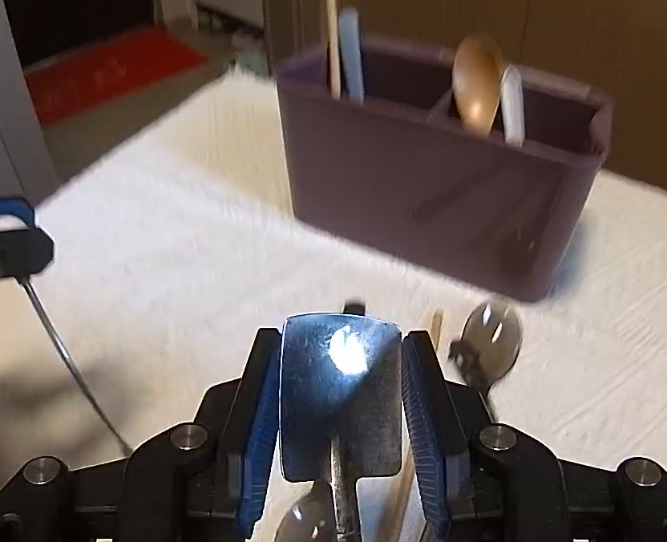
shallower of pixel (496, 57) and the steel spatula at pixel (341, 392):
The steel spatula at pixel (341, 392)
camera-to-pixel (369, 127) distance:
25cm
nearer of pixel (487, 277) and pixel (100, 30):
Pixel (487, 277)
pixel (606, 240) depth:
32cm
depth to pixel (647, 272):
29cm
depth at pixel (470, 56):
27cm
